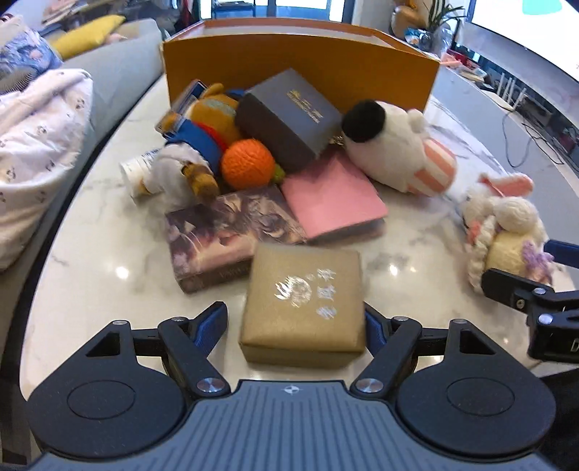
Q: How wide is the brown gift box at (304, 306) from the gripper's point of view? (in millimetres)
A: 51
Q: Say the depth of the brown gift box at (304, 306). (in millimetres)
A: 111
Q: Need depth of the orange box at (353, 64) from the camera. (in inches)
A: 7.4
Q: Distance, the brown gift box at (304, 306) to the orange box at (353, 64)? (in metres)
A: 0.200
